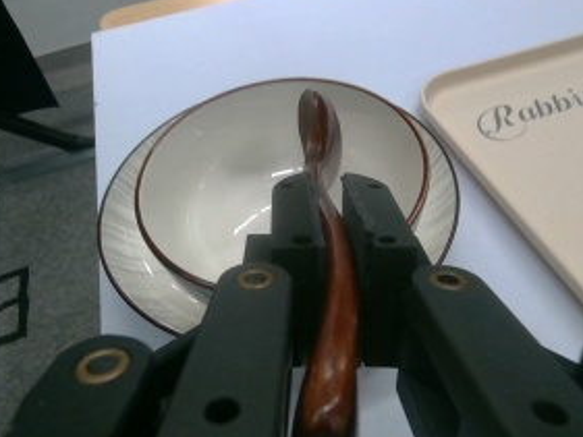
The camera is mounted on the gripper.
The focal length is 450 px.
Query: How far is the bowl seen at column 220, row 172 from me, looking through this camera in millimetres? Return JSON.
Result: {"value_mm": 226}
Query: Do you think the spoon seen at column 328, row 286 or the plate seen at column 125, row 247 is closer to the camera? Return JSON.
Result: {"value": "spoon"}
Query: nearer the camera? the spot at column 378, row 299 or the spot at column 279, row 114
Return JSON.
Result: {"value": "spot at column 378, row 299"}
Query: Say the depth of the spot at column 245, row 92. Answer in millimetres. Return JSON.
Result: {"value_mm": 213}
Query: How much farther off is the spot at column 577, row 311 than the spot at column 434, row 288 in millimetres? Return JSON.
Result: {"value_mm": 130}
